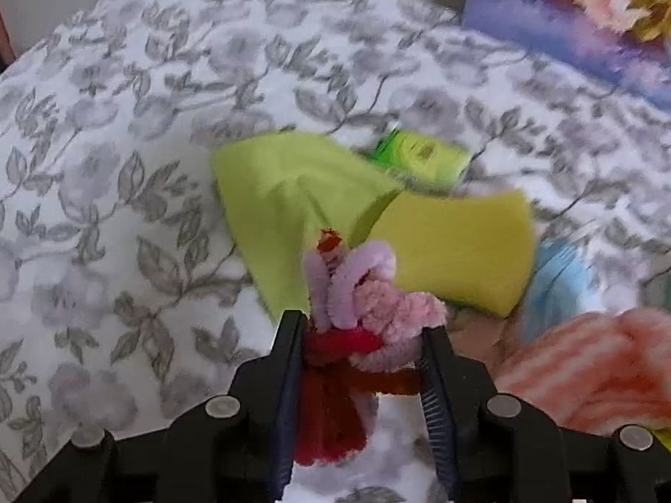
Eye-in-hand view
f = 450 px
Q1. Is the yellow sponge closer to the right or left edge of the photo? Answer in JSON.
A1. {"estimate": "right"}

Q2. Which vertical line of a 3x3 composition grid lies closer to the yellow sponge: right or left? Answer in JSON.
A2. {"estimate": "right"}

